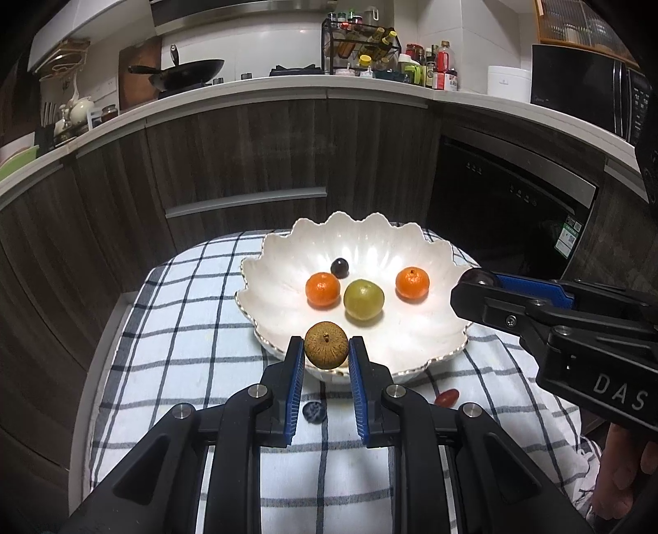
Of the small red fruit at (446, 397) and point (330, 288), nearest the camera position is the small red fruit at (446, 397).
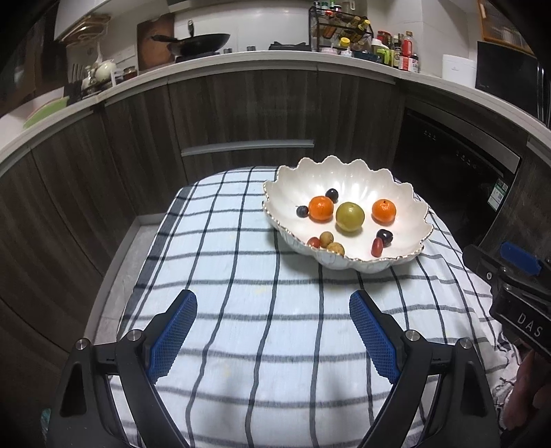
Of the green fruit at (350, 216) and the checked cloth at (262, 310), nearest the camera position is the checked cloth.
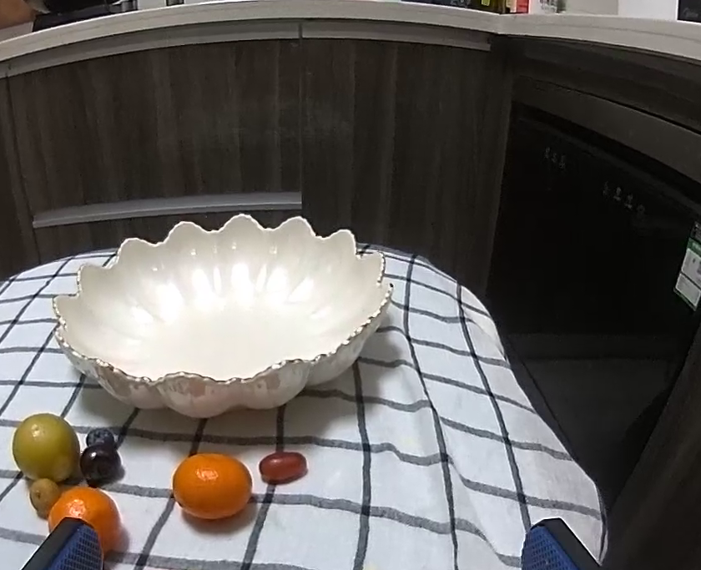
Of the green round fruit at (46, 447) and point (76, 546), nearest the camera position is point (76, 546).
